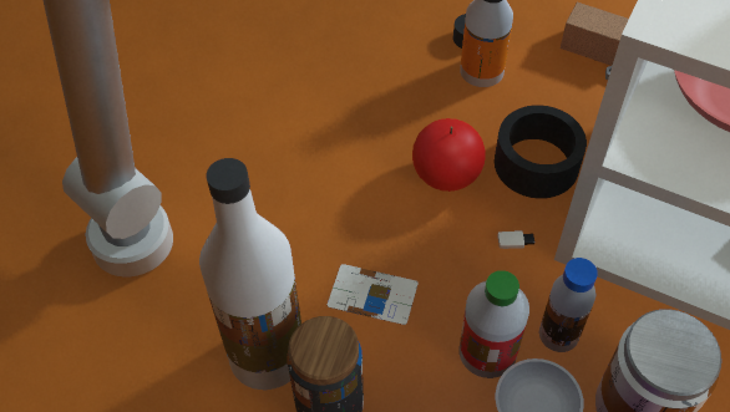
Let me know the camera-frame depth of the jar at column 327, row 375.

roughly 75.9 cm

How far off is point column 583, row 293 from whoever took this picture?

roughly 82.2 cm

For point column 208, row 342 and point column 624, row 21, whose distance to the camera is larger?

point column 624, row 21

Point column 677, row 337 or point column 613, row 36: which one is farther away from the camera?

point column 613, row 36

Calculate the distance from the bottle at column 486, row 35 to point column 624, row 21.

roughly 20.5 cm

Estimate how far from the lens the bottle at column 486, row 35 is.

roughly 104.5 cm

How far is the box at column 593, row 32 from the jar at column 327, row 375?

roughly 59.6 cm

